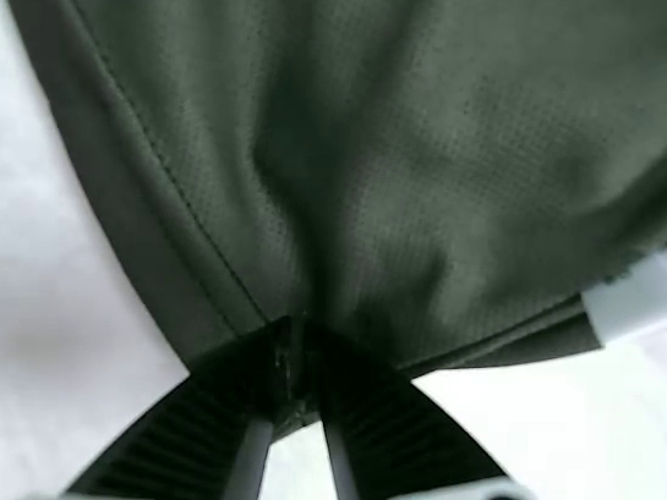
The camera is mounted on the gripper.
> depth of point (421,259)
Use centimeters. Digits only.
13.4
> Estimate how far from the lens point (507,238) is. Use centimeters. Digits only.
13.6
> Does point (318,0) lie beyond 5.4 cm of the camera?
Yes
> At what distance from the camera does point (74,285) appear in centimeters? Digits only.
13.4
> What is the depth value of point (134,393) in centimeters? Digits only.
14.2
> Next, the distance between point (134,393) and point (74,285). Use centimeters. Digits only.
3.2
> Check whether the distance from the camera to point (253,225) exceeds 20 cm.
No
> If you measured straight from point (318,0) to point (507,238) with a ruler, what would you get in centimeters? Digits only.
7.0
